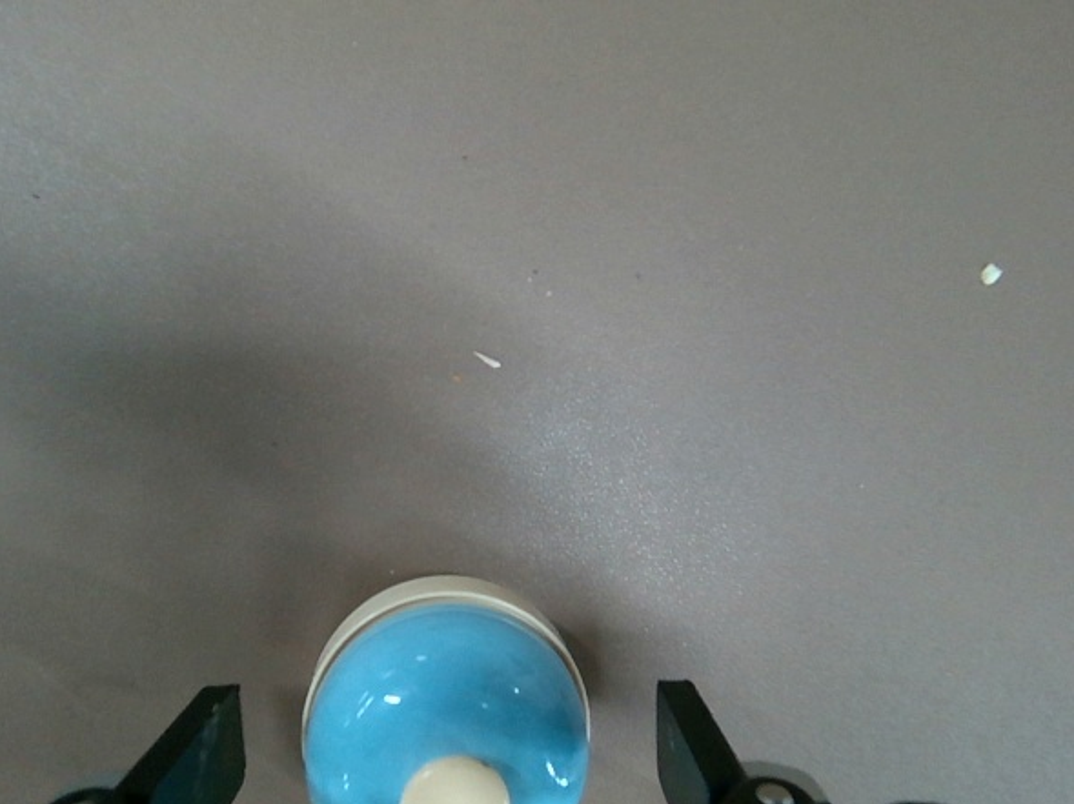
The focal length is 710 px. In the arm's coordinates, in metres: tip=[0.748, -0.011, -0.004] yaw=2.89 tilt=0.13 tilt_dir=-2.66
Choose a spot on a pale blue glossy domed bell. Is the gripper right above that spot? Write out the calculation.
Pale blue glossy domed bell: pixel (448, 710)
Spot straight below the gripper: (449, 695)
Error right in the image: about -0.001 m
Error up in the image: about 0.011 m (measured parallel to the ground, though from here the point appears below the landing spot)
Image right, in the arm's axes = (cos(yaw), sin(yaw)) = (cos(2.89), sin(2.89)) = (-0.969, 0.249)
Image up, in the arm's axes = (-sin(yaw), cos(yaw)) = (-0.249, -0.969)
Move = error right * image right + error up * image up = -0.001 * (-0.969, 0.249) + 0.011 * (-0.249, -0.969) = (-0.002, -0.011) m
New position = tip + move = (0.748, -0.011) + (-0.002, -0.011) = (0.746, -0.022) m
Distance to move = sqrt((-0.002)^2 + (-0.011)^2) = 0.011 m
Lined up (within 0.02 m)? 0.011 < 0.02, so yes
